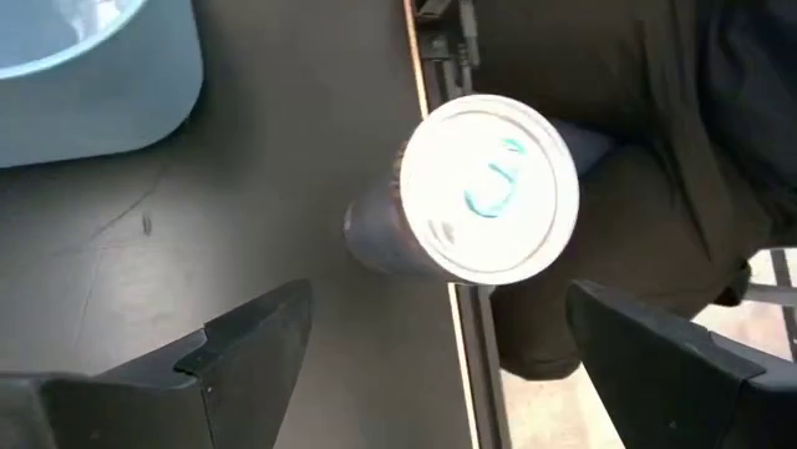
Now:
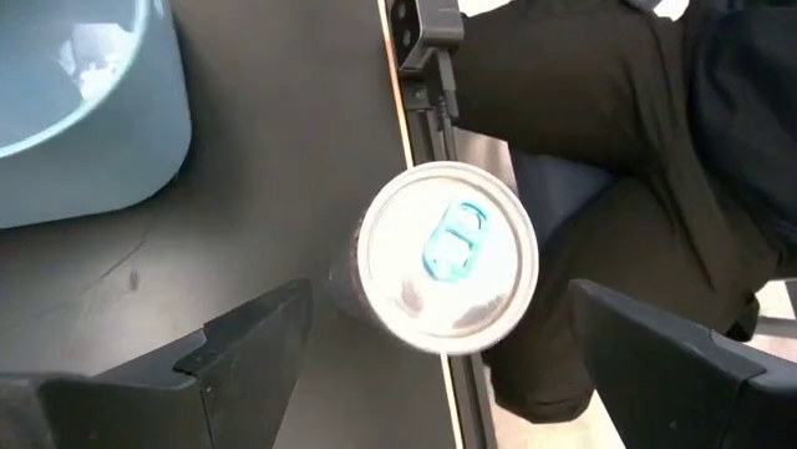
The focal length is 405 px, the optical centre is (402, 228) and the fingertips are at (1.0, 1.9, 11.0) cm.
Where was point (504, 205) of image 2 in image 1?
[544, 142]
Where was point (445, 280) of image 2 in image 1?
[485, 214]
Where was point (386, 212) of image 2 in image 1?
[425, 145]
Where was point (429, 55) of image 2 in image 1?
[449, 1]
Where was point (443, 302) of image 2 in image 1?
[481, 236]
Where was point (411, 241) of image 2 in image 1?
[451, 175]
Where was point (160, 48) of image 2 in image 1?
out of view
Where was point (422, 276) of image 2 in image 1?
[463, 208]
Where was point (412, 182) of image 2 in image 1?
[451, 116]
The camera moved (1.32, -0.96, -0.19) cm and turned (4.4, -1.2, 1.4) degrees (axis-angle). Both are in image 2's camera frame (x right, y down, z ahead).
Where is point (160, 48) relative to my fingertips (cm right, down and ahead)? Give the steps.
Same point in image 1: out of view, so can't triangulate
Estimated depth ≈ 12.6 cm
Right of the camera ≈ -7.7 cm
Down from the camera ≈ -5.7 cm
From the fingertips = (right, down, depth) − fingertips = (-7.7, -5.7, 12.6) − (1.0, 1.9, 11.0) = (-8.7, -7.6, 1.6) cm
Between the fingers? no
